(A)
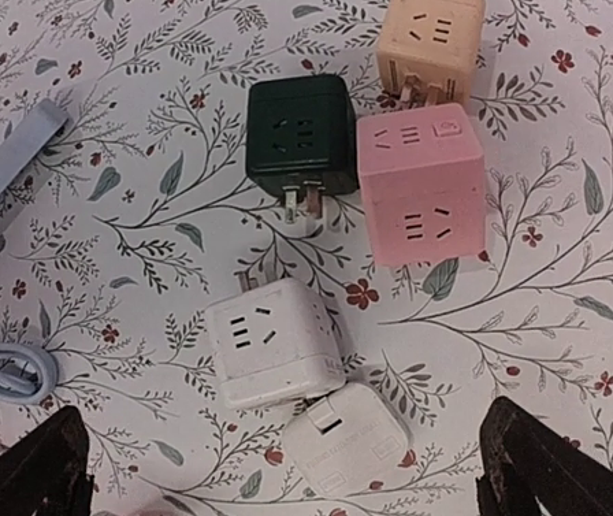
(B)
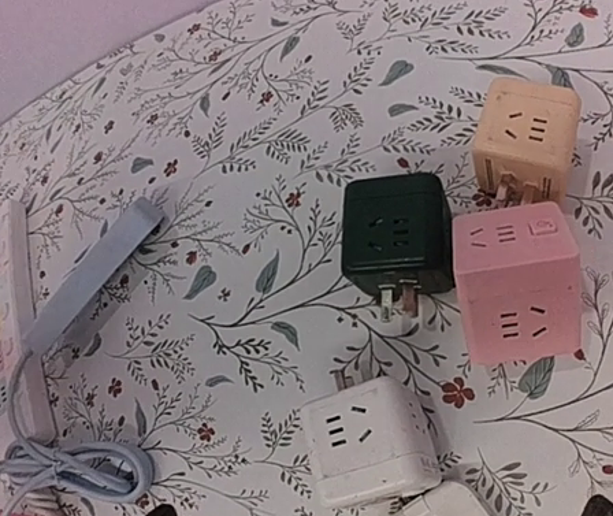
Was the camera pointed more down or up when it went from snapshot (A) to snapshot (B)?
up

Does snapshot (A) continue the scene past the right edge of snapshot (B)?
yes

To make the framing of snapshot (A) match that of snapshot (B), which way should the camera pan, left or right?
left

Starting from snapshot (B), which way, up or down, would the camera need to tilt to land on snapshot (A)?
down

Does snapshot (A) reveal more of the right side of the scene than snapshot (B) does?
yes

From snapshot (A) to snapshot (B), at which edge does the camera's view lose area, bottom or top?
bottom

